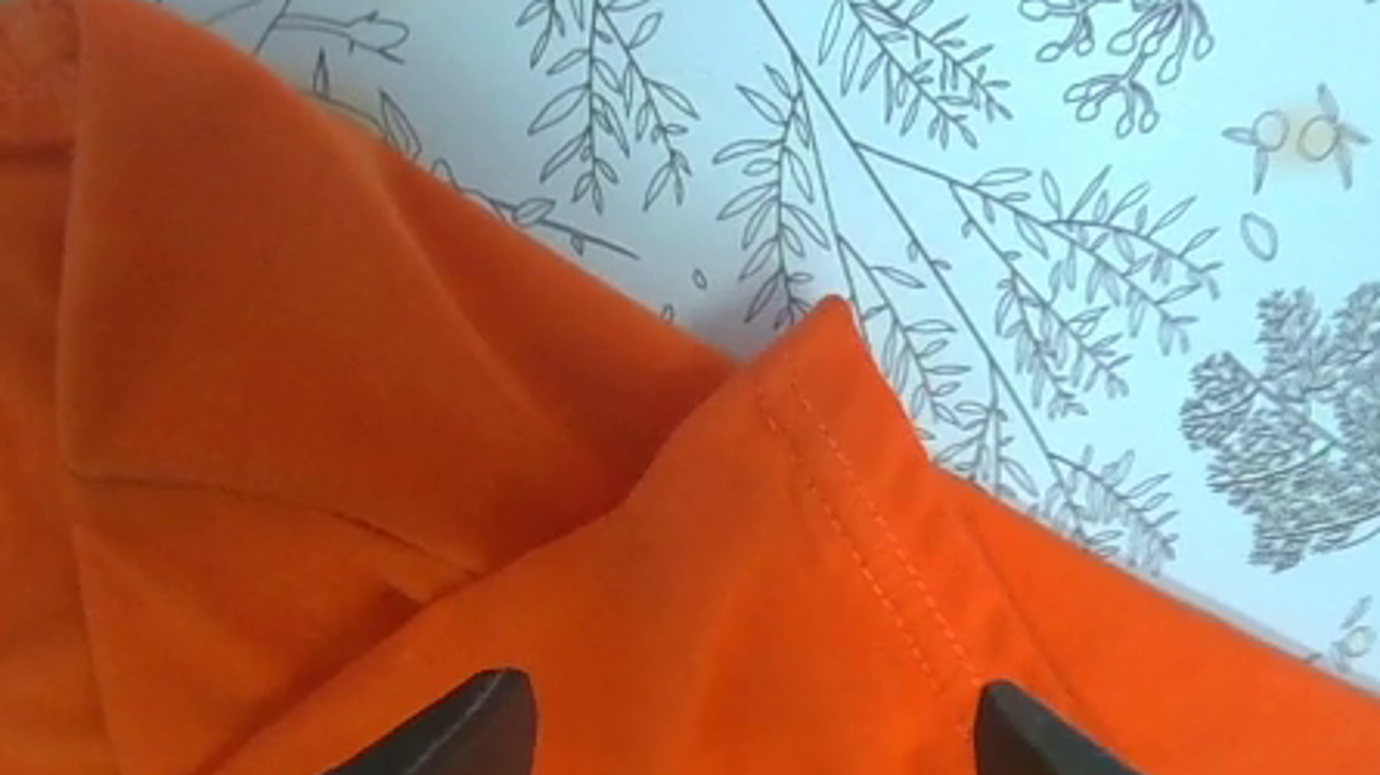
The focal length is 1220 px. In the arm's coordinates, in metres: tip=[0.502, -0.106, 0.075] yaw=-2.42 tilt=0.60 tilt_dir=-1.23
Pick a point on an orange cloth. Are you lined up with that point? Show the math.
Orange cloth: pixel (209, 441)
Where the gripper would land if lowered straight down: (684, 600)
Error right in the image: about -0.063 m
Error up in the image: about 0.028 m
Image right, in the arm's axes = (cos(yaw), sin(yaw)) = (cos(-2.42), sin(-2.42)) = (-0.751, -0.661)
Image up, in the arm's axes = (-sin(yaw), cos(yaw)) = (0.661, -0.751)
Move = error right * image right + error up * image up = -0.063 * (-0.751, -0.661) + 0.028 * (0.661, -0.751) = (0.066, 0.021) m
New position = tip + move = (0.502, -0.106) + (0.066, 0.021) = (0.568, -0.085) m
Distance to move = sqrt(0.066^2 + 0.021^2) = 0.069 m
Lined up (within 0.02 m)? 0.069 >= 0.02, so no
